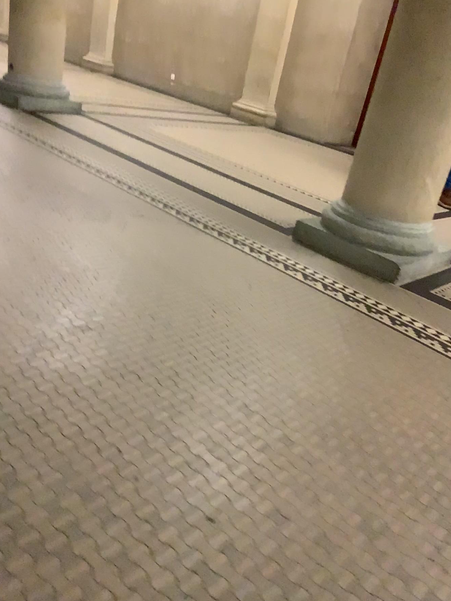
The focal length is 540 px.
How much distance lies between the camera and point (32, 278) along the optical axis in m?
2.16

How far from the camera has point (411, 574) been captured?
1214mm

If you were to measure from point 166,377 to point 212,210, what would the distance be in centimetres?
205

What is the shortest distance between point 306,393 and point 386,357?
50 centimetres

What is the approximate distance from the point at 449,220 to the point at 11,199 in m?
3.21

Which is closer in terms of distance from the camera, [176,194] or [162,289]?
[162,289]

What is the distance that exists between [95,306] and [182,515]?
1.01 m

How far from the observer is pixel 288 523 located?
1.27m

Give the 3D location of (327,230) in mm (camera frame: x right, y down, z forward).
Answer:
(601, -414, 3187)

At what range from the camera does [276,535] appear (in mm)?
1232

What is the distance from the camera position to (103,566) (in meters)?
1.08

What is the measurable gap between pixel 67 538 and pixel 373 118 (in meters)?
2.60

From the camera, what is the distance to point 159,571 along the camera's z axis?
1090 mm

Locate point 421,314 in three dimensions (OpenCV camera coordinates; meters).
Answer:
(0.94, 0.07, 2.61)

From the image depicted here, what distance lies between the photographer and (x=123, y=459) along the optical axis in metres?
1.36

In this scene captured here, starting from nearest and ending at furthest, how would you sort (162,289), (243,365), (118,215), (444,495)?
1. (444,495)
2. (243,365)
3. (162,289)
4. (118,215)

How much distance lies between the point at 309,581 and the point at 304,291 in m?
1.60

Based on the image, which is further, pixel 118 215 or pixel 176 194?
pixel 176 194

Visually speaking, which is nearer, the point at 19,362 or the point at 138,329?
the point at 19,362

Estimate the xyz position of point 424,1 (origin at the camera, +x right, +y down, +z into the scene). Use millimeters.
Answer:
(973, -1466, 2619)

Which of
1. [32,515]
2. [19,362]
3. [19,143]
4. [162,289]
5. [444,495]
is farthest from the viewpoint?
[19,143]

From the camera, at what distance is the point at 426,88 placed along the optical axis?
8.93 feet

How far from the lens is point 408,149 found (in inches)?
111
